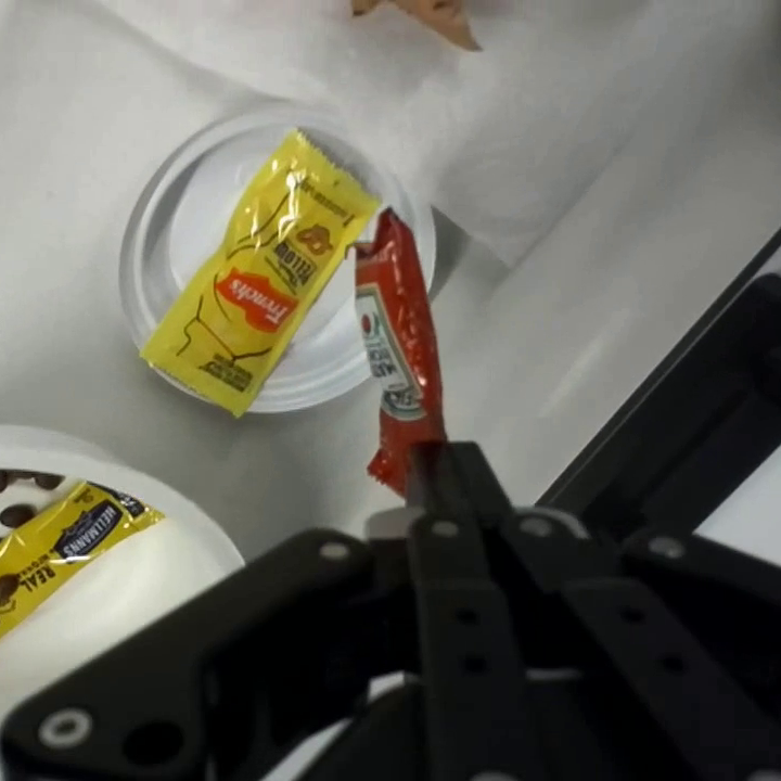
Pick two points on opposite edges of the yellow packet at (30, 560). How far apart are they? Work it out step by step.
True size ≈ 2.4 cm
Opposite edges: (9, 533), (54, 591)
Apparent size = sqrt((54 - 9)^2 + (591 - 533)^2) = 73 px
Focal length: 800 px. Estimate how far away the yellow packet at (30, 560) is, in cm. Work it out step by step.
Depth = focal length * true size / apparent size = 800 * 2.4 / 73 = 26.3 cm
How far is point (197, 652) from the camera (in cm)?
9.8
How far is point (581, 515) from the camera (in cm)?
32.0
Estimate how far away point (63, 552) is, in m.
0.255
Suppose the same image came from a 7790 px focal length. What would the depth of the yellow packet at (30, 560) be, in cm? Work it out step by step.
Depth = focal length * true size / apparent size = 7790 * 2.4 / 73 = 256.1 cm
